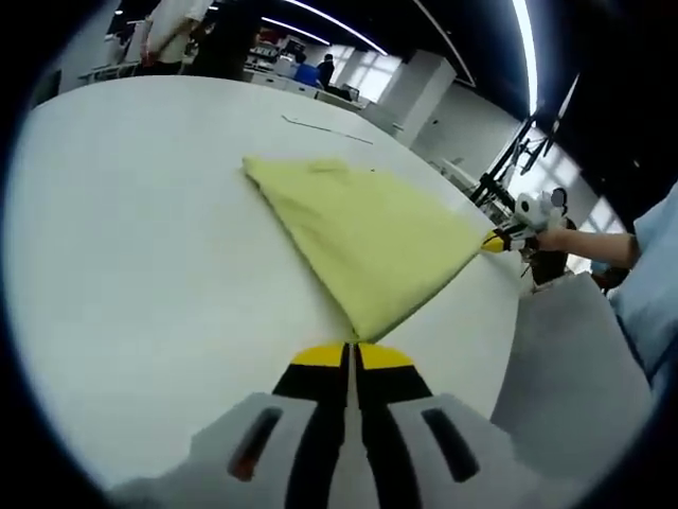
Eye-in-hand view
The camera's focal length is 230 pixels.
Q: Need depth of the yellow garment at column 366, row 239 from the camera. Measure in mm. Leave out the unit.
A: 212
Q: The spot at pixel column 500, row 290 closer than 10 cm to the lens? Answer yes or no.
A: no
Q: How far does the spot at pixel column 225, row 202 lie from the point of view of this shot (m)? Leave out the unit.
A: 0.161
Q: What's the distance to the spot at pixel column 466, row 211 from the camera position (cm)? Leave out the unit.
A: 60.6
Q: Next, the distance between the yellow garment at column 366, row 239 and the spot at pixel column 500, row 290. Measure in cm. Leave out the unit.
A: 27.1
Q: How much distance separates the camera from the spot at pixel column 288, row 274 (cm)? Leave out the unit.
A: 14.5
